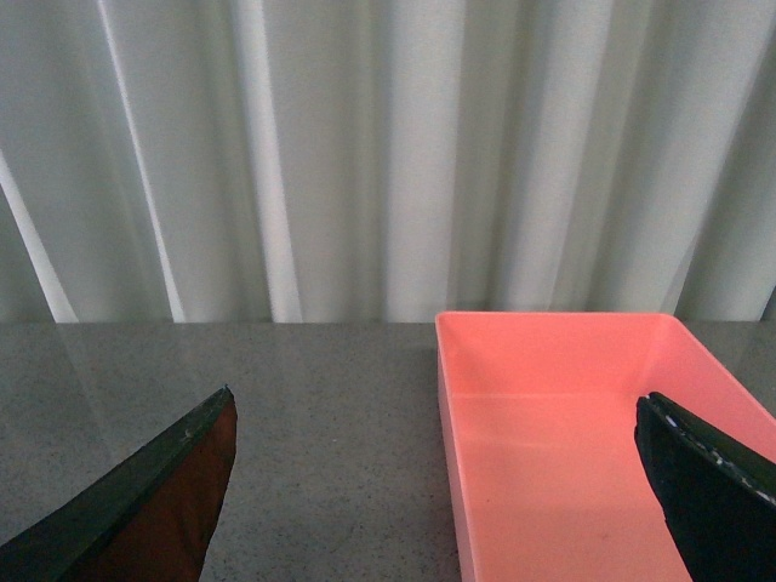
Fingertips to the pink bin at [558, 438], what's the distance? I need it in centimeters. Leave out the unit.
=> 43.3
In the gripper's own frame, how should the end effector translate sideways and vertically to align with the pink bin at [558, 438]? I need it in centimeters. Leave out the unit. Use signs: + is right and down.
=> (16.2, 29.5)
